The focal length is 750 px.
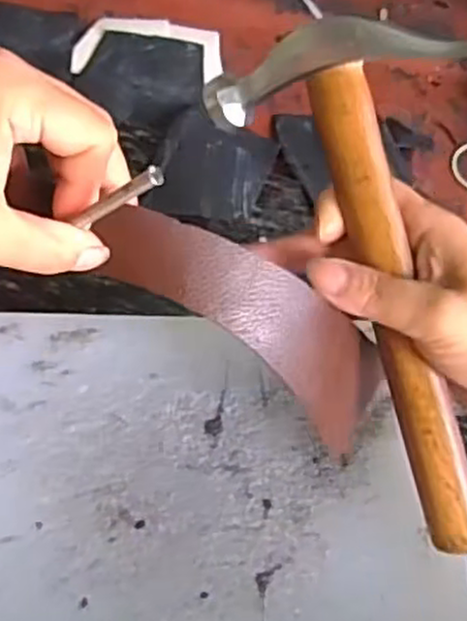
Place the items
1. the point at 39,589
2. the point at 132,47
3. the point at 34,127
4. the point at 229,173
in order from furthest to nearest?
the point at 132,47 > the point at 229,173 > the point at 39,589 > the point at 34,127

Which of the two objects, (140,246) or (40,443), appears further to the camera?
(40,443)

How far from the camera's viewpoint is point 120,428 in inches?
16.31

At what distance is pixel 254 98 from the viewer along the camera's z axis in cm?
33.1

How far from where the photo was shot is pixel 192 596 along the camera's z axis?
15.05 inches

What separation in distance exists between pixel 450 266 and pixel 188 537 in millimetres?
194

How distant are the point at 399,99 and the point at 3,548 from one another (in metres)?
0.41

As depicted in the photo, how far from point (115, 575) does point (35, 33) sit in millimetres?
416

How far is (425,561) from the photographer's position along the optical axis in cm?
39.4

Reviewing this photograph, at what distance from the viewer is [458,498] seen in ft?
1.11

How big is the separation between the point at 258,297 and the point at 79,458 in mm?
162

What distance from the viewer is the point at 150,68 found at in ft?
1.85

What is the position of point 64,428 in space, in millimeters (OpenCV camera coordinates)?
(-93, 65, 414)

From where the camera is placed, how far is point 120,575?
15.15 inches

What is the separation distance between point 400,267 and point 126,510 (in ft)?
0.63

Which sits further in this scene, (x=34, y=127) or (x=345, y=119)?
(x=345, y=119)

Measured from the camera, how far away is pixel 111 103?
55.5cm

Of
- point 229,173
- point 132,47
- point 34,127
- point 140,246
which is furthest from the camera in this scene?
point 132,47

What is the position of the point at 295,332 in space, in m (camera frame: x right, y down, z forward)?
(0.026, 0.009, 0.313)

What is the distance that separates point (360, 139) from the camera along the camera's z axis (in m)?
0.31

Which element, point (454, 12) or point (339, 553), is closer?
point (339, 553)

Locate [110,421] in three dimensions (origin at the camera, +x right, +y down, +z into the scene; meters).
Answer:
(-0.068, 0.061, 0.416)

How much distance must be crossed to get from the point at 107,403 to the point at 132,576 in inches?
3.57
